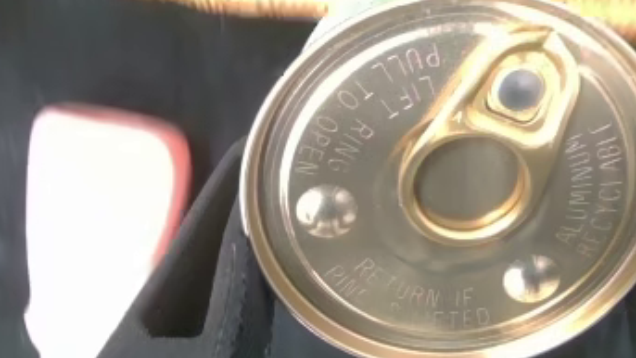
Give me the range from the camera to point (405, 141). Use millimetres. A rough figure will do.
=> Approx. 93 millimeters.
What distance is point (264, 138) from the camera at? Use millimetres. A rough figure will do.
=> Approx. 95 millimeters.
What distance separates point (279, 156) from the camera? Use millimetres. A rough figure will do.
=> Approx. 95 millimeters.
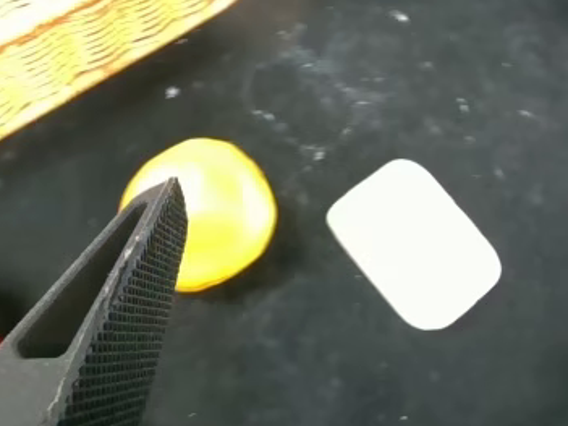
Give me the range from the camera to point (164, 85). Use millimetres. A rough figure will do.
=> Approx. 309 millimeters.
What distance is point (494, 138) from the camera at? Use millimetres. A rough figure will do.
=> Approx. 317 millimeters.
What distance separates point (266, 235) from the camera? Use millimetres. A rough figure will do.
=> Approx. 251 millimeters.
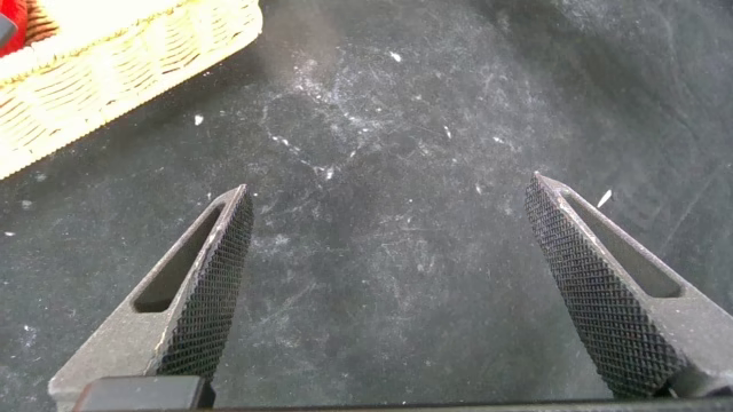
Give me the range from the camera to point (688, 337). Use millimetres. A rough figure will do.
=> Approx. 68 millimeters.
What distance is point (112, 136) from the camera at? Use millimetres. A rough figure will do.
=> Approx. 222 millimeters.
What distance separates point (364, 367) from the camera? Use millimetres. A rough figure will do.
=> Approx. 219 millimeters.
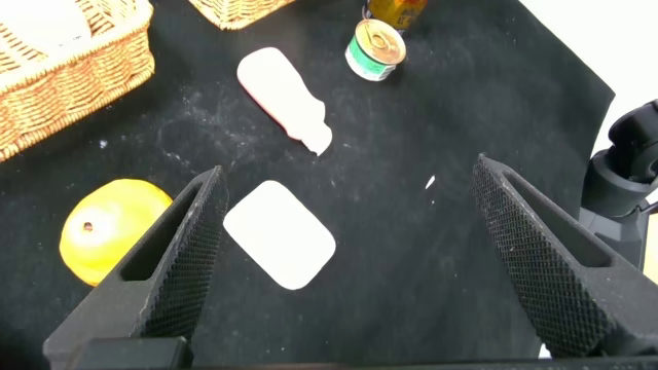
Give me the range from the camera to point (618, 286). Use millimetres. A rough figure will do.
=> Approx. 70 millimeters.
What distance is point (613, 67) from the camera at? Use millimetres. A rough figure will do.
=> Approx. 625 millimeters.
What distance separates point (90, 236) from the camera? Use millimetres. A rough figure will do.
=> Approx. 174 millimeters.
